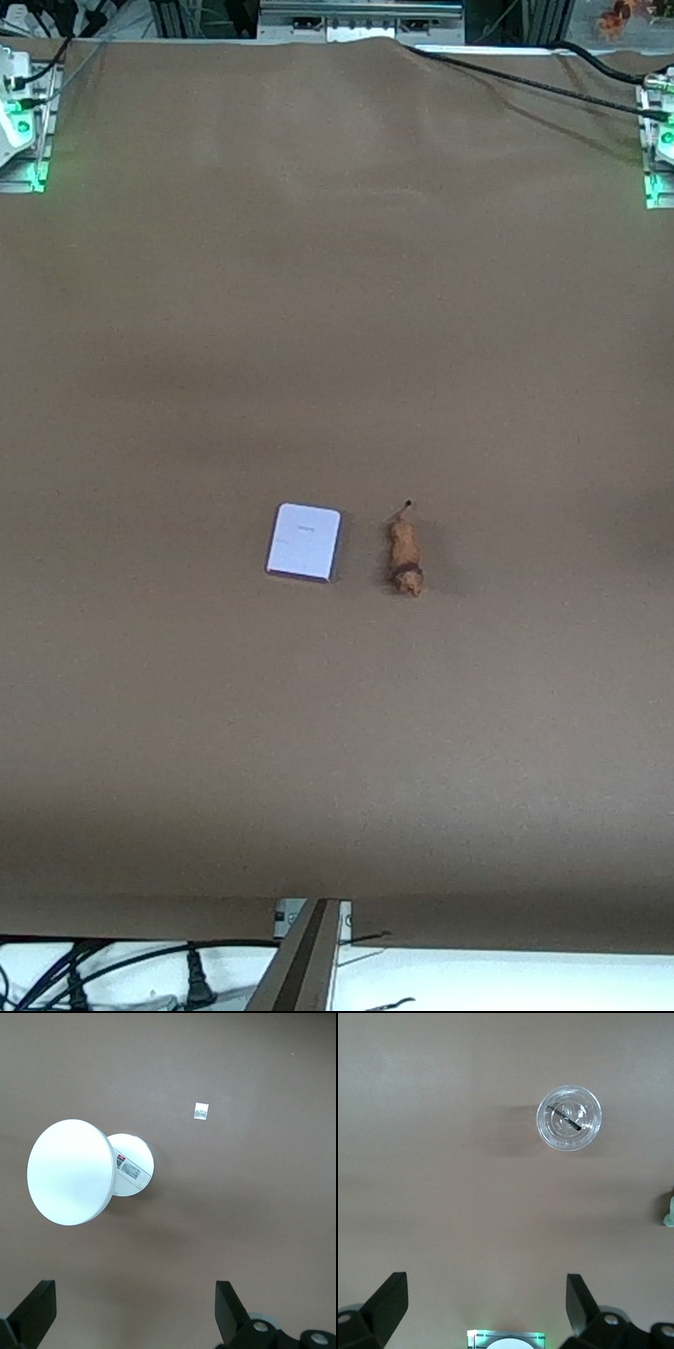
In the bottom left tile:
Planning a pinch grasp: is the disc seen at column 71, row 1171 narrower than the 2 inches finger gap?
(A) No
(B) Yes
A
